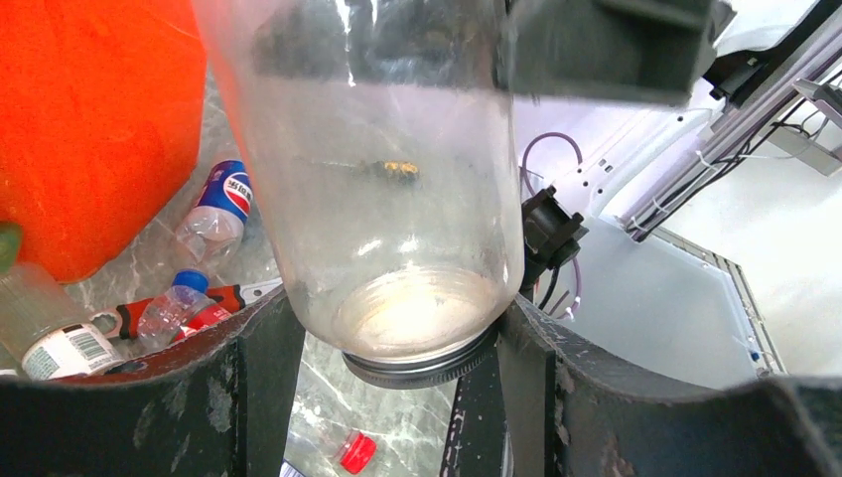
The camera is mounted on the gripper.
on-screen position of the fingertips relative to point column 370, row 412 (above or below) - Above.
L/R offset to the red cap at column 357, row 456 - 4.7 centimeters to the left.
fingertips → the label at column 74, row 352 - 31.8 centimeters.
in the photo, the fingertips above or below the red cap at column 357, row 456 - Above.
